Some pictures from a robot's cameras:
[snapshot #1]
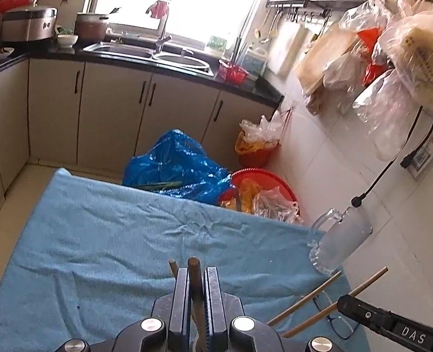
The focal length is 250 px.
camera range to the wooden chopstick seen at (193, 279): 11.6cm
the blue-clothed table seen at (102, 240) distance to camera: 37.7cm
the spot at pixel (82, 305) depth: 27.5cm
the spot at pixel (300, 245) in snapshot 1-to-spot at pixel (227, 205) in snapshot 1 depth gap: 28.8cm
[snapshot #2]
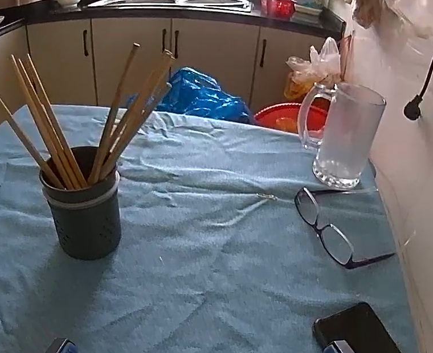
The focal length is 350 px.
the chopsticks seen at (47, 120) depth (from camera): 32.9cm
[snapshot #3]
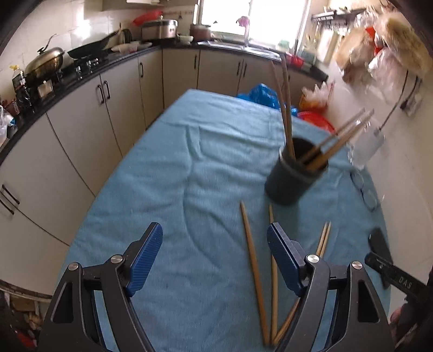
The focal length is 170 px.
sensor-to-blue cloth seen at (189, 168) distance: 30.4cm
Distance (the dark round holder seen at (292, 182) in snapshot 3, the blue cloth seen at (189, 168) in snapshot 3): 18.0cm
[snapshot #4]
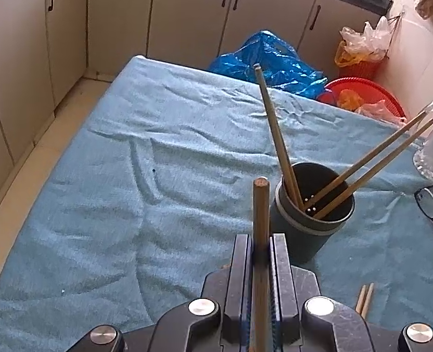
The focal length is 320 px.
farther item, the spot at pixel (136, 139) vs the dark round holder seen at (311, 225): The spot at pixel (136, 139)
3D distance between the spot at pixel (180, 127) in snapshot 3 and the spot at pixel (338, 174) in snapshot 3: 43.1cm
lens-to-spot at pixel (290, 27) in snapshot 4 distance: 133.1cm
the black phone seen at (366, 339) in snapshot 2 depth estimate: 30.6cm
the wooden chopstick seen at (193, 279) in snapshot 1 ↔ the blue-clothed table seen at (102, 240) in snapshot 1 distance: 32.1cm
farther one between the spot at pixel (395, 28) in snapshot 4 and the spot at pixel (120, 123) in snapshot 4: The spot at pixel (395, 28) in snapshot 4
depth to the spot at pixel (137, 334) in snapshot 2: 29.7cm
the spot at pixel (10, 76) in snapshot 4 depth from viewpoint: 96.4cm
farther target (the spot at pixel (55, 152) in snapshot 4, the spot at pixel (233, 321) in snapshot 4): The spot at pixel (55, 152) in snapshot 4
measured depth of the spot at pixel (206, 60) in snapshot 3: 112.3cm
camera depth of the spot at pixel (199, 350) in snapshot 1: 20.8cm
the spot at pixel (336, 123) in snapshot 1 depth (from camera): 87.4cm
